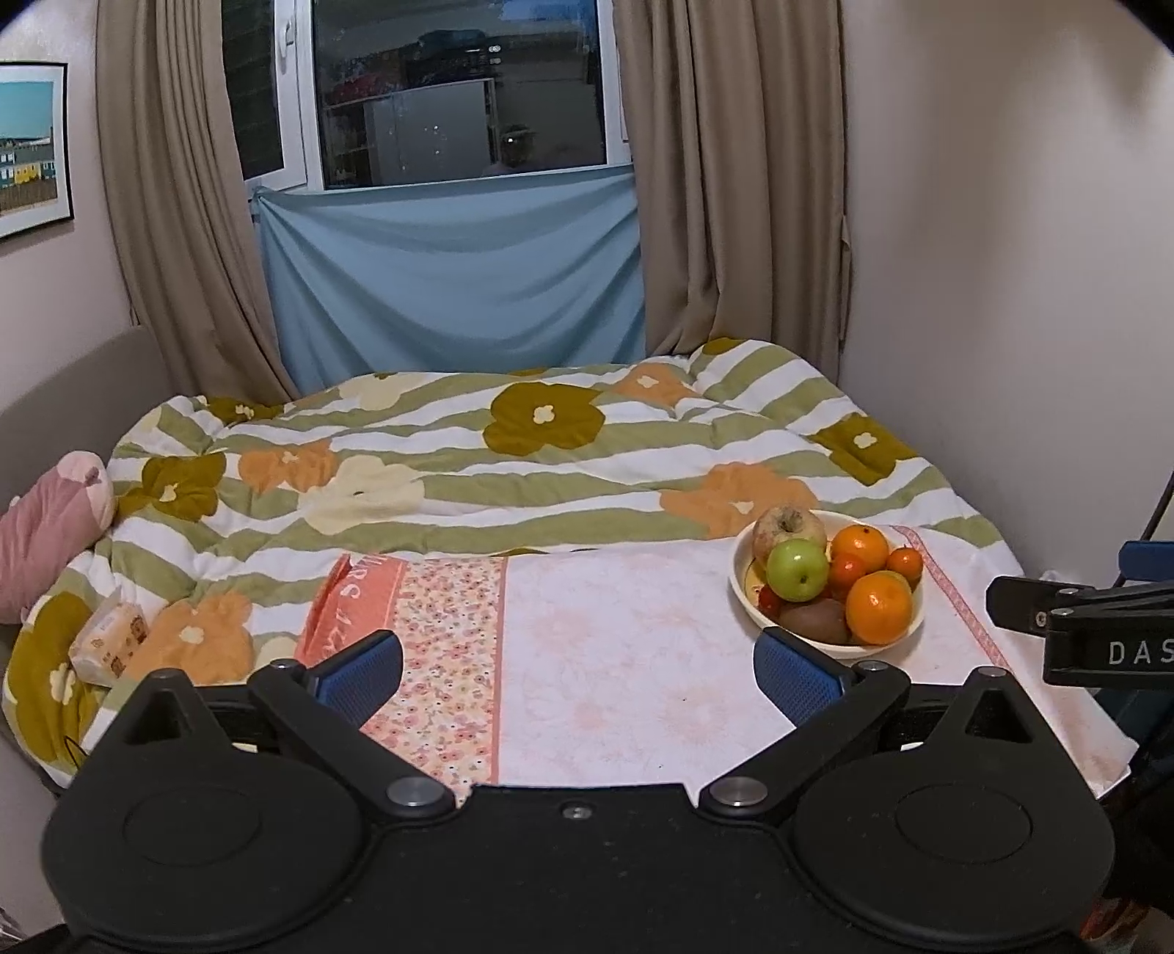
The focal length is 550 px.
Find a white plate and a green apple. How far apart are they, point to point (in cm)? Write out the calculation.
White plate: at (735, 577), depth ≈ 47.4 cm
Green apple: at (797, 568), depth ≈ 41.8 cm
Offset across the image ≈ 3.9 cm
Depth offset = 47.4 − 41.8 = 5.6 cm
Distance = √(offset across the image² + depth offset²) = √(3.9² + 5.6²) = 6.8 cm
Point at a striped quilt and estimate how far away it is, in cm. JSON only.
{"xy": [242, 501], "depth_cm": 97.0}
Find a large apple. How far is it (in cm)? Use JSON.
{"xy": [789, 521], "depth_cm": 48.5}
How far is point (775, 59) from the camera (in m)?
1.045
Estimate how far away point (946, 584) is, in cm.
48.1
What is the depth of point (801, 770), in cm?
6.5
